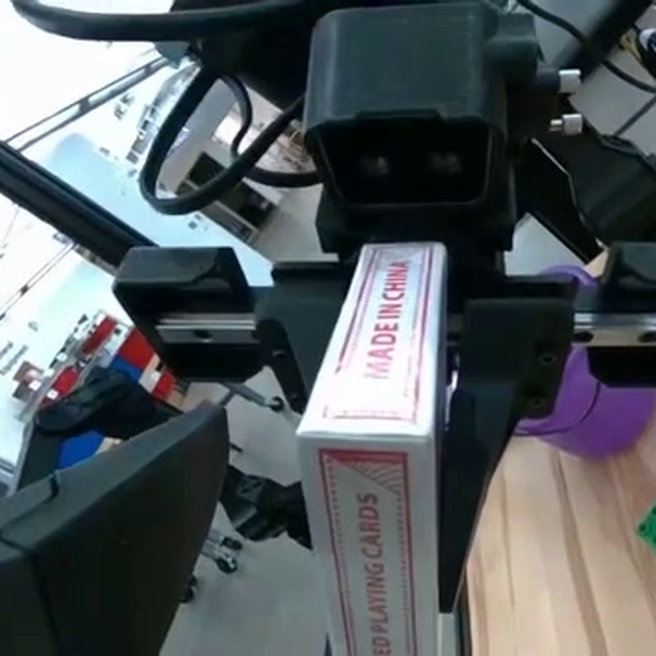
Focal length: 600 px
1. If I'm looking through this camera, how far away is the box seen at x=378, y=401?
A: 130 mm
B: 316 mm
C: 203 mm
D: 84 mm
D: 84 mm
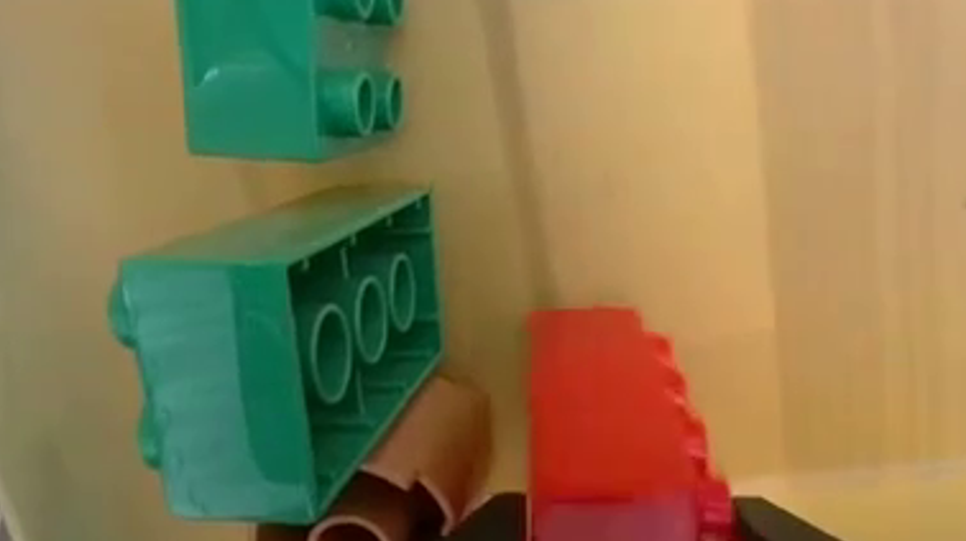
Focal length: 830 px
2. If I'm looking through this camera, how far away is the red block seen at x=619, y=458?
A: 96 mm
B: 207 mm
A: 96 mm
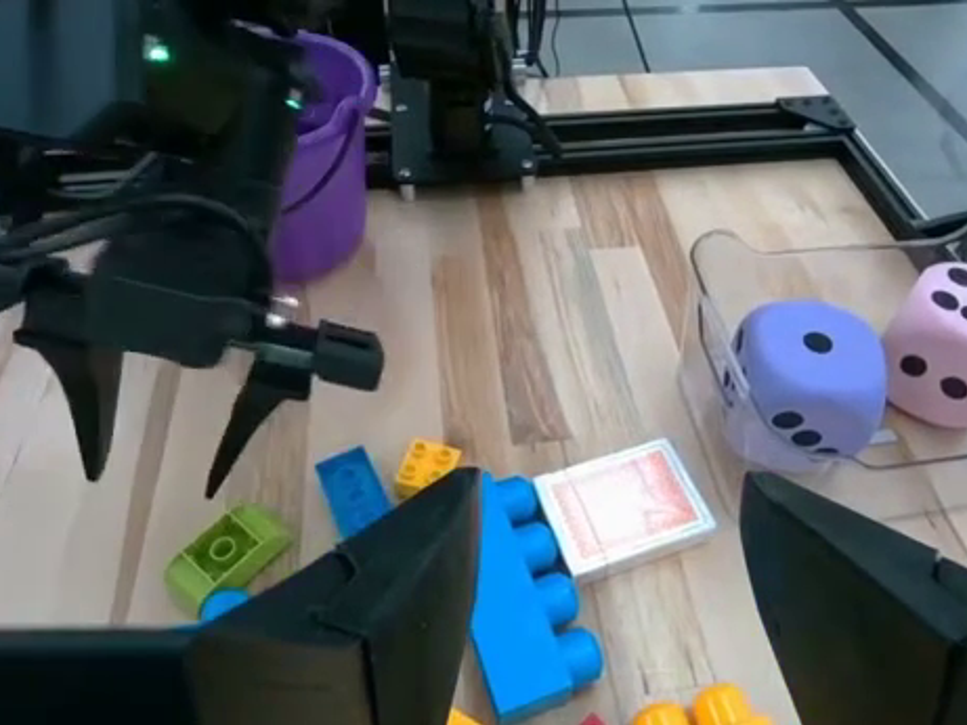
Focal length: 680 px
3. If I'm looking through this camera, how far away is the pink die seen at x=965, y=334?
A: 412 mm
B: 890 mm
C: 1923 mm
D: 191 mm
A: 412 mm
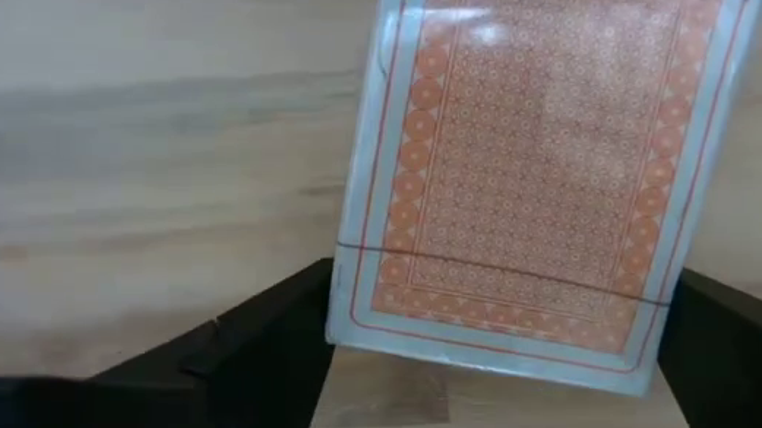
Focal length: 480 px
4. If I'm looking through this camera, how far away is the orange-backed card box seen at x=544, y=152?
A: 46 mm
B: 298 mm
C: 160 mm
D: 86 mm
D: 86 mm
